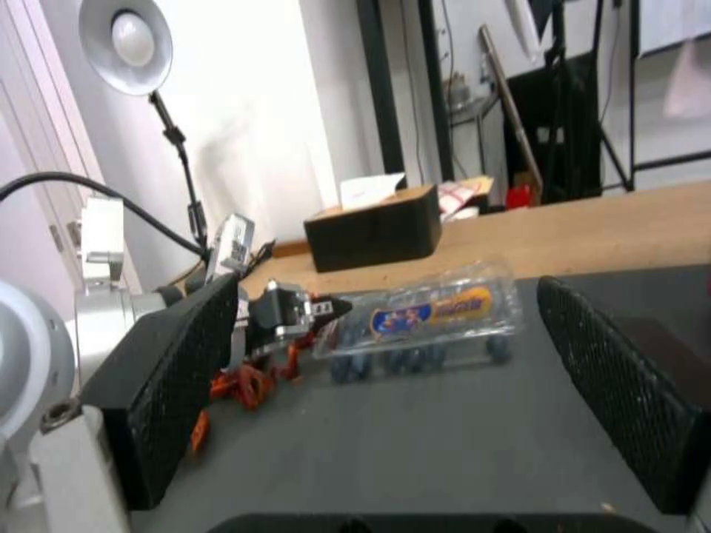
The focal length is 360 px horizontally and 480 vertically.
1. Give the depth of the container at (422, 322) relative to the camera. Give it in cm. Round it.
38
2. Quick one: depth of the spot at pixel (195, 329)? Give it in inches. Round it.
4
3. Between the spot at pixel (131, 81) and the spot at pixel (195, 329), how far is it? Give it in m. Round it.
0.62
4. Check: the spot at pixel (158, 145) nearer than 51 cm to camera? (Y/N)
N
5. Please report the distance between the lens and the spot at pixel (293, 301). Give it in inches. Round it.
13
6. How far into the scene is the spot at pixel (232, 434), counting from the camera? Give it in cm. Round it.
36
